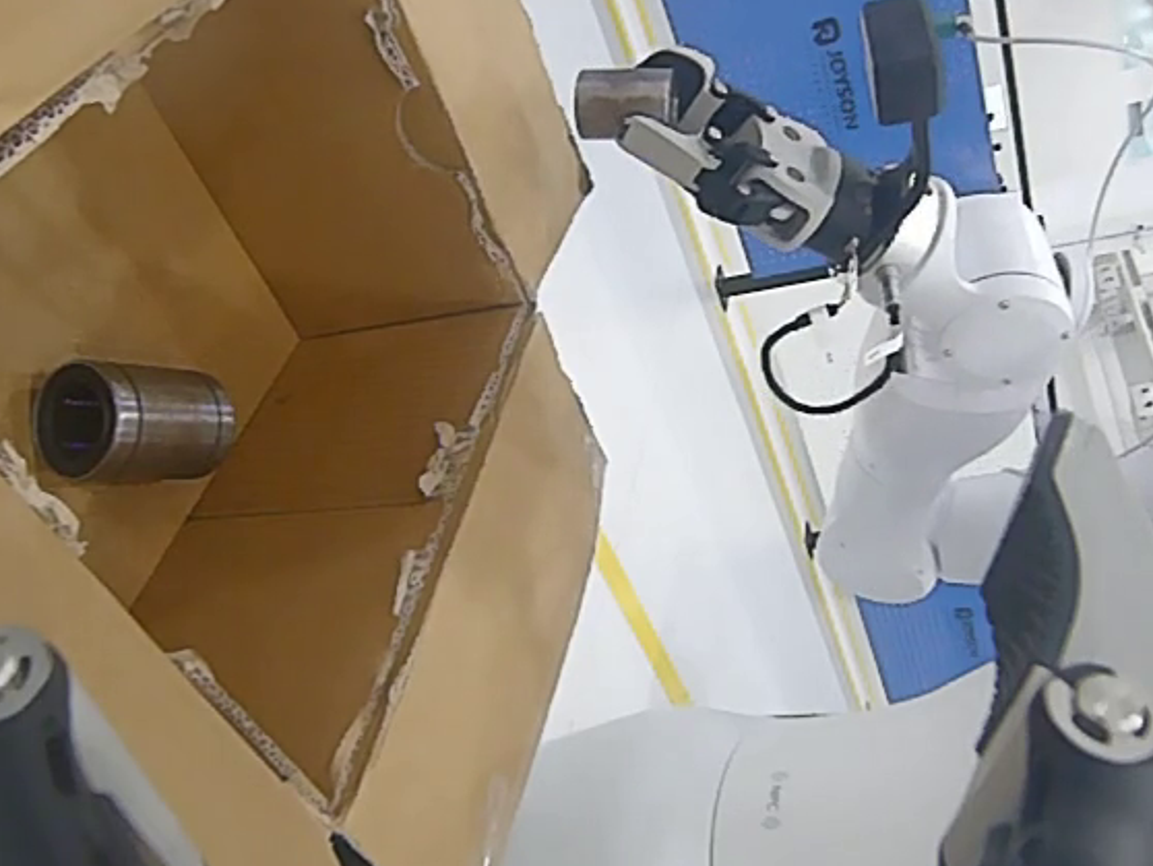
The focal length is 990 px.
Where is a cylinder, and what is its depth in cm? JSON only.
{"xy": [100, 420], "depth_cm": 41.3}
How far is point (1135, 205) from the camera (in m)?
6.240
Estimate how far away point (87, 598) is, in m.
0.249
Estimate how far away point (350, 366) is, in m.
0.554
